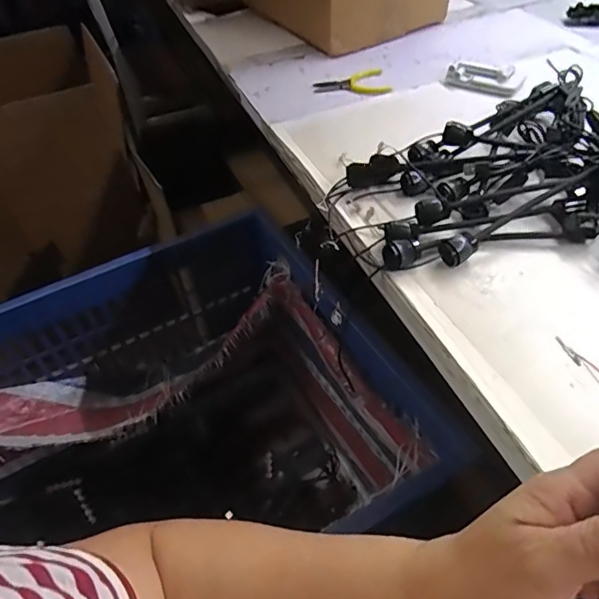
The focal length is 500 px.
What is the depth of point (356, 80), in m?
0.796
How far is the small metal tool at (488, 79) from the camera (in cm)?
76.3
